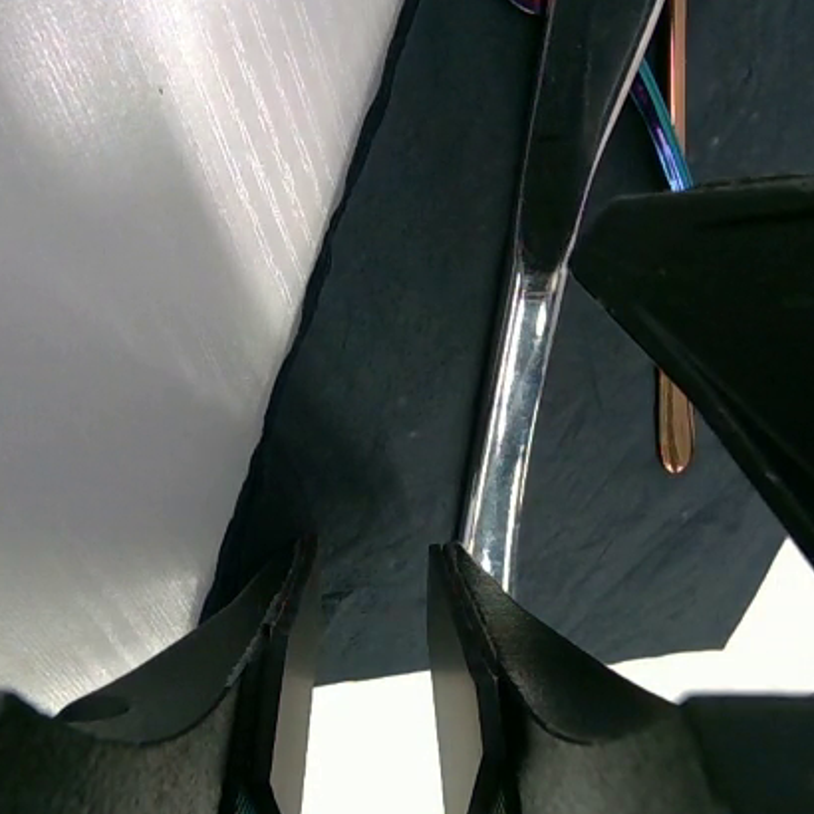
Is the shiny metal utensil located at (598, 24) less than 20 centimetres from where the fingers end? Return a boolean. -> True
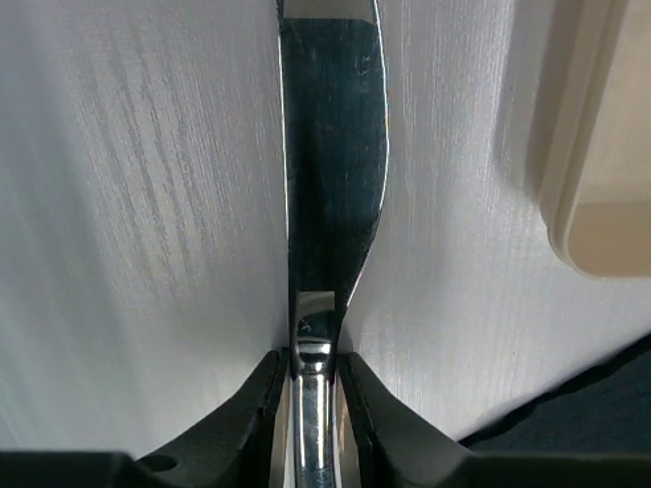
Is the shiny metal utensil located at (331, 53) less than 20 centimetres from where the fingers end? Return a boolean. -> True
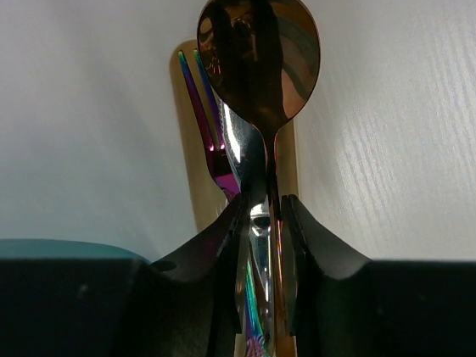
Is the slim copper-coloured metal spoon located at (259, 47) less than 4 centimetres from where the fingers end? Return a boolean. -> False
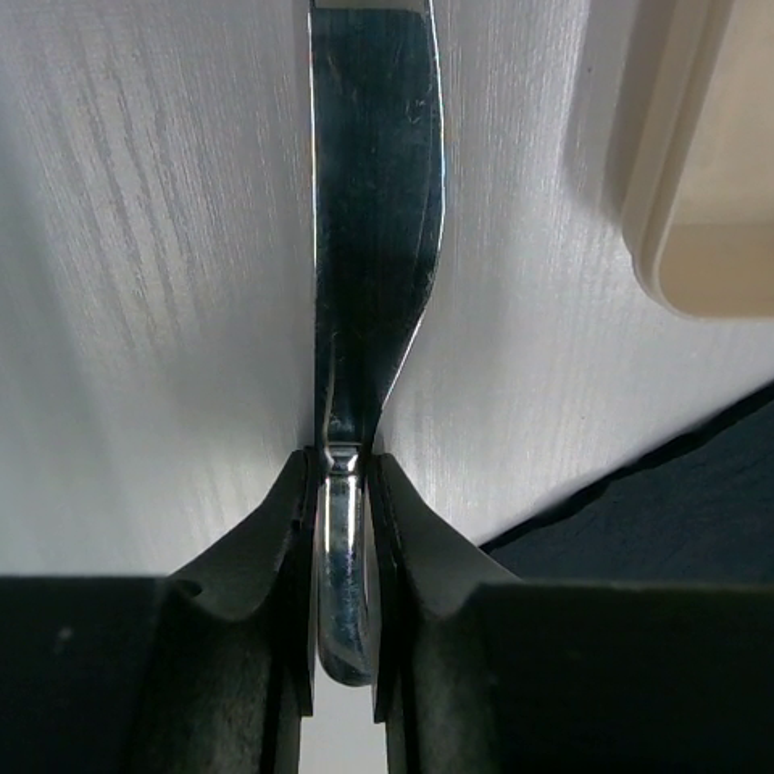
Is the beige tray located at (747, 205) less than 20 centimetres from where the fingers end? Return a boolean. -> True
